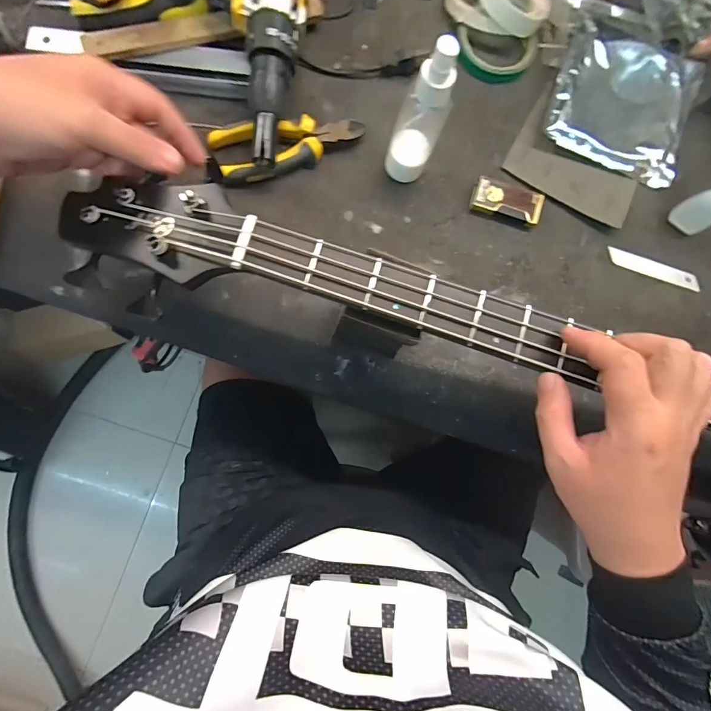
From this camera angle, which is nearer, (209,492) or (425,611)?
(425,611)

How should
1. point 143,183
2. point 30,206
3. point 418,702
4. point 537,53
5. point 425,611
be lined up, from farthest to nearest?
point 537,53 → point 30,206 → point 143,183 → point 425,611 → point 418,702

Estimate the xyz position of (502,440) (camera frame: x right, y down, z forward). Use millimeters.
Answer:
(148, 86, 397)

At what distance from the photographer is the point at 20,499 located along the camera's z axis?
996 mm

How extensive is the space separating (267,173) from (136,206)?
14.1cm

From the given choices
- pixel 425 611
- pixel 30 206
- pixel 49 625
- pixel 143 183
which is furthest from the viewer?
pixel 49 625

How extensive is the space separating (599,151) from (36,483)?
4.464 ft

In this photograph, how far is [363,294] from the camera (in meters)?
0.293

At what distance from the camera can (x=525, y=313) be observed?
0.309 metres

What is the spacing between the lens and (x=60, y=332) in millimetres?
983

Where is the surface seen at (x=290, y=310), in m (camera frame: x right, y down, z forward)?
(-0.065, -0.044, 0.394)

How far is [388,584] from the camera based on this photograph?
271 mm

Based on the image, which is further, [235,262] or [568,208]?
[568,208]

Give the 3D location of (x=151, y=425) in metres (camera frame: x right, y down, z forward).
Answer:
(-0.565, 0.196, 1.076)

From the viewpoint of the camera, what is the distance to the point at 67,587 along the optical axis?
1003 millimetres

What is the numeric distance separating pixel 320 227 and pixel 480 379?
0.223 m

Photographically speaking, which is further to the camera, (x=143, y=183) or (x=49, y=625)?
(x=49, y=625)

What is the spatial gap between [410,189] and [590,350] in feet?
0.811

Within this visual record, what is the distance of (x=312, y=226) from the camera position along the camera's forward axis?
403 mm

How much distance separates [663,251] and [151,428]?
3.764ft

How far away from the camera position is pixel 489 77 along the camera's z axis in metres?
0.448

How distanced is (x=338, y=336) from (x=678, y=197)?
15.96 inches

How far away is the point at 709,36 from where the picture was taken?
46.6 cm
